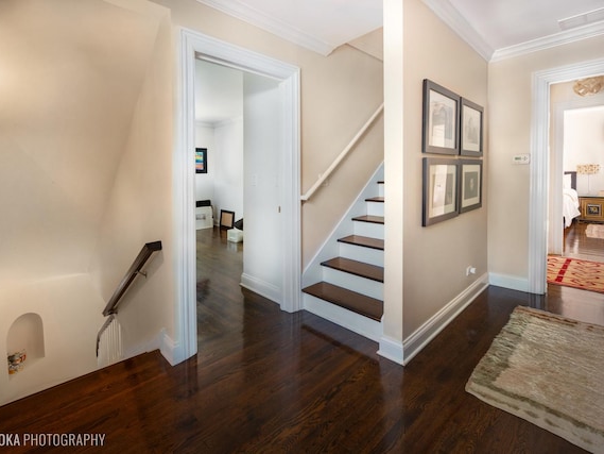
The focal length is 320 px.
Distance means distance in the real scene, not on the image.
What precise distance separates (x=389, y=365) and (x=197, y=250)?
13.6 feet

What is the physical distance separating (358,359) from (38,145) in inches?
110

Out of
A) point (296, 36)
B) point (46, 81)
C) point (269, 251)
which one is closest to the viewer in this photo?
point (46, 81)

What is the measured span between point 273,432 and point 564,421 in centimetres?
142

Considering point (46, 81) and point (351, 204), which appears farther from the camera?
point (351, 204)

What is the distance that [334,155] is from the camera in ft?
10.4

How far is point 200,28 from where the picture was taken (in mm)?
2143

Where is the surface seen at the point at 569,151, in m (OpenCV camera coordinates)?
(6.47, -1.82, 7.58)

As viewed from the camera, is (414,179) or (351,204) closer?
(414,179)

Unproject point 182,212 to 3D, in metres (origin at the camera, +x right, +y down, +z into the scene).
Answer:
(-0.77, -0.10, 2.14)

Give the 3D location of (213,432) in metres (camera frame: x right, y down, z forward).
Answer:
(-0.42, 0.98, 1.57)

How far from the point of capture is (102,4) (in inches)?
77.1

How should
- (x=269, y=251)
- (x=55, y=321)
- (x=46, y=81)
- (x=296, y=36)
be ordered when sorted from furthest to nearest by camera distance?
1. (x=55, y=321)
2. (x=269, y=251)
3. (x=296, y=36)
4. (x=46, y=81)

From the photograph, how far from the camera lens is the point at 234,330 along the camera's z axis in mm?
2631

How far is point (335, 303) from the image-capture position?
265cm

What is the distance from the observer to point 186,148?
6.92ft

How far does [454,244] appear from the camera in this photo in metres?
2.77

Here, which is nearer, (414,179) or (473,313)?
(414,179)

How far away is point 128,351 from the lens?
3.44 metres

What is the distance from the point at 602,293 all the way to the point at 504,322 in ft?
4.64

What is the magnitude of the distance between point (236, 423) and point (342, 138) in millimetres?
2568

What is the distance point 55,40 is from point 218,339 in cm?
217

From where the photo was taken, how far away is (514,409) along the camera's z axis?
64.1 inches
